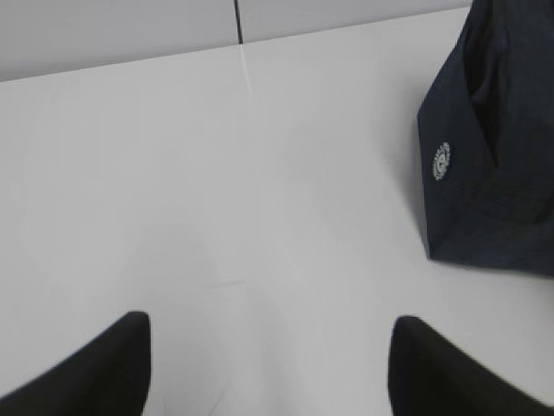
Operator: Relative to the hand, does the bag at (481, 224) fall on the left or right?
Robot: right
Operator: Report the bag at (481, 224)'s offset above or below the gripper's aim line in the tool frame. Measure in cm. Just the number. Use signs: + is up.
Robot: -4.9
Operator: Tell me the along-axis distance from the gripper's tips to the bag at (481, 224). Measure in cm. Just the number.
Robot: 20.2
